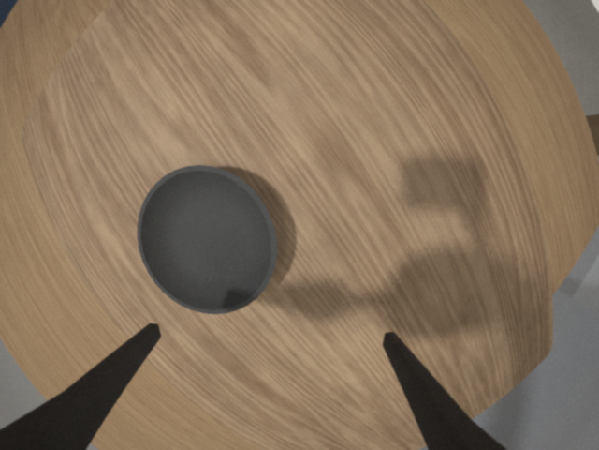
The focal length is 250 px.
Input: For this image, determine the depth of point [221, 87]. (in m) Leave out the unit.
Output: 0.132
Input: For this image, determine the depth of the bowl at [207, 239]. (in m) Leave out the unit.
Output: 0.147
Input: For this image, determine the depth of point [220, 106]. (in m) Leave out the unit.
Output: 0.135
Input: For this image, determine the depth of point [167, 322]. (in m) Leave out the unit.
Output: 0.165
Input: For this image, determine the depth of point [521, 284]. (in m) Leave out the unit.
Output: 0.156
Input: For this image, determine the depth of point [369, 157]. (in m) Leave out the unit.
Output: 0.140
